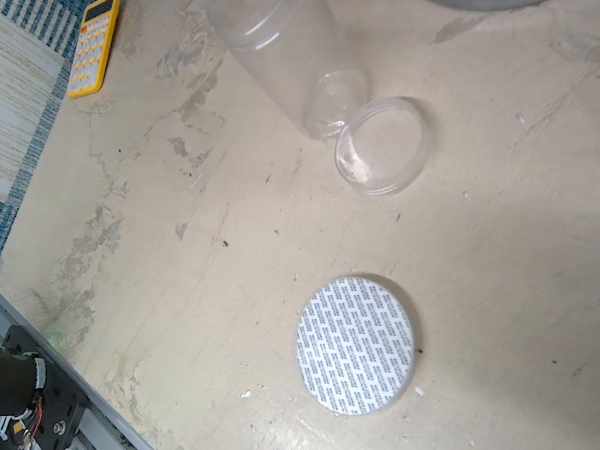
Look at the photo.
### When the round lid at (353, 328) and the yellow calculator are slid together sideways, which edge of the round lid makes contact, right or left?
left

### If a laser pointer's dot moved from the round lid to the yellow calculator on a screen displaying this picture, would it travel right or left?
left

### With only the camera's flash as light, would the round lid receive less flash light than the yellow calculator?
no

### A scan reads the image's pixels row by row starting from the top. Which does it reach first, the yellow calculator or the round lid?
the yellow calculator

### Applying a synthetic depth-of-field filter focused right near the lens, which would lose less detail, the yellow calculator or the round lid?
the round lid

